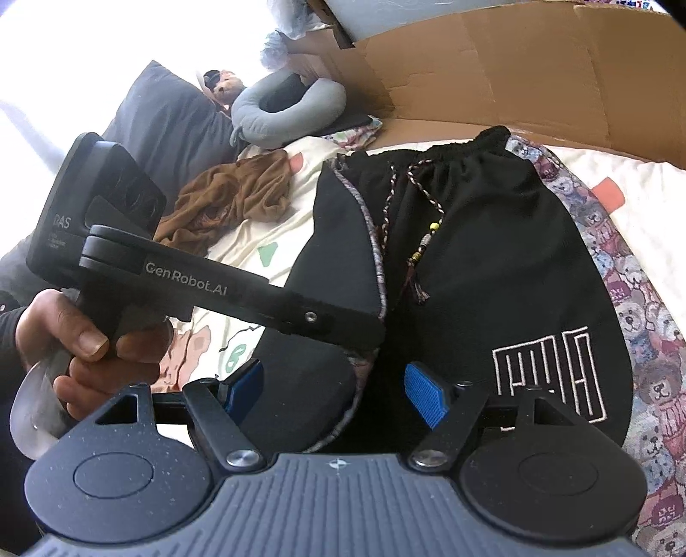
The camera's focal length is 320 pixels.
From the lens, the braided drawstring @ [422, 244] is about 36.0 centimetres away.
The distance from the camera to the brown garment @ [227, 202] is 68.5 centimetres.
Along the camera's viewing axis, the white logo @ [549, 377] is 20.2 centimetres out.
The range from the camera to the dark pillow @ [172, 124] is 70.7 centimetres.
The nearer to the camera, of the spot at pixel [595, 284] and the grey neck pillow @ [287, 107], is the spot at pixel [595, 284].
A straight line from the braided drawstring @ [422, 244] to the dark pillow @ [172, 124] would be 77.5 centimetres long.
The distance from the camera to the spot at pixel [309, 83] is 75.7 centimetres.
